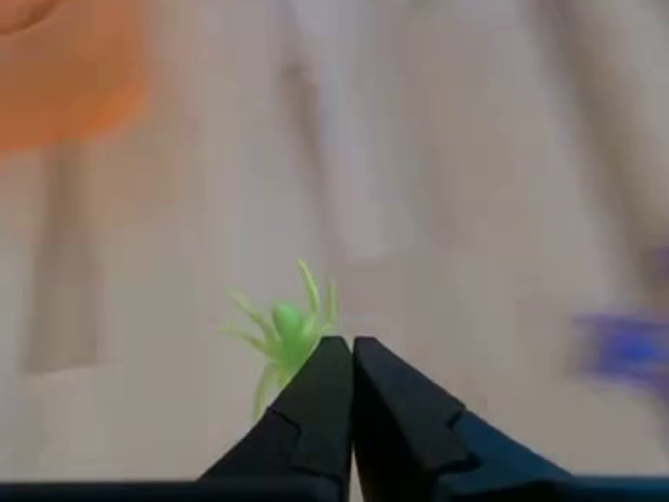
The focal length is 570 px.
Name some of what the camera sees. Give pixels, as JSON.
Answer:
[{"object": "green spider", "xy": [289, 331]}]

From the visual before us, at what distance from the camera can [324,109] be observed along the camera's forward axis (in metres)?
0.220

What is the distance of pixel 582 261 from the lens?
0.636ft

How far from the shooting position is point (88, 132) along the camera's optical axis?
0.745 ft

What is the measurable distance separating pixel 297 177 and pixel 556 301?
10.0 cm

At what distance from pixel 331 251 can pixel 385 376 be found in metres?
0.120

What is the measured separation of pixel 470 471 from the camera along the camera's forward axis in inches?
2.34

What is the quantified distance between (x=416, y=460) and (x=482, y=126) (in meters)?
0.170

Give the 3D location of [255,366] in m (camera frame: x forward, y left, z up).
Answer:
(0.193, 0.027, -0.040)

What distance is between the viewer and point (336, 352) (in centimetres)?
9.7

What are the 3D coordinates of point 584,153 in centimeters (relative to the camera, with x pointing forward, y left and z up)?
(20.5, -8.8, 3.4)

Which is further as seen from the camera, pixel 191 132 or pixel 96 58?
pixel 191 132

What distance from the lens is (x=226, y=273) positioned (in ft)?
0.671

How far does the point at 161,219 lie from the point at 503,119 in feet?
0.436

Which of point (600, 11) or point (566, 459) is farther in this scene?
point (600, 11)

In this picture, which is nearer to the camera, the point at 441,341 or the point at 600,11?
the point at 441,341

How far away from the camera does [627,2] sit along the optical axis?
0.221 m

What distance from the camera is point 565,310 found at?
18.9 centimetres
